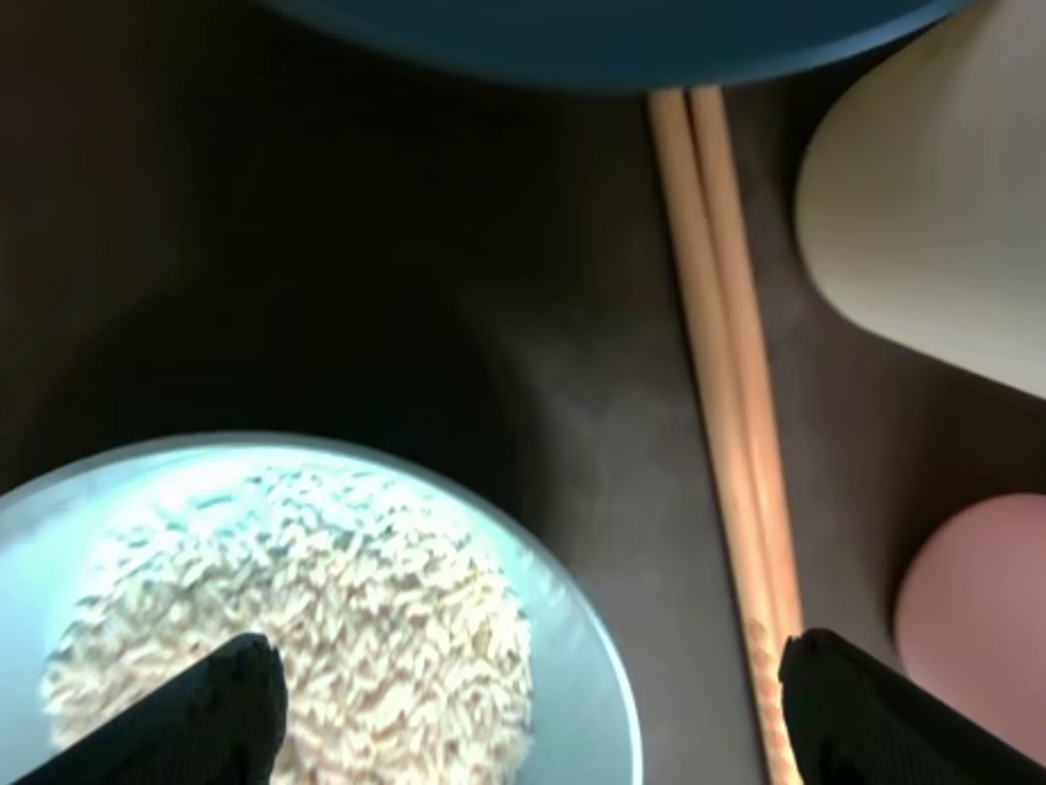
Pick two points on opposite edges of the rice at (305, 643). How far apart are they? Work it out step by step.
Actual size: about 8.9 cm
Opposite edges: (60, 643), (529, 643)
Size in the image = 529 - 60 = 469 px
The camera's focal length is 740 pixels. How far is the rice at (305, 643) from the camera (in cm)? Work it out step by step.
Depth = focal length * actual size / size in the image = 740 * 8.9 / 469 = 14.0 cm
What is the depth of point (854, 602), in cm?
17.5
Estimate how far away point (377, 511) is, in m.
0.144
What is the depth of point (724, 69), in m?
0.095
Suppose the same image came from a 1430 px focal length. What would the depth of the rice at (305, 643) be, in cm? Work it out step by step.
Depth = focal length * actual size / size in the image = 1430 * 8.9 / 469 = 27.1 cm
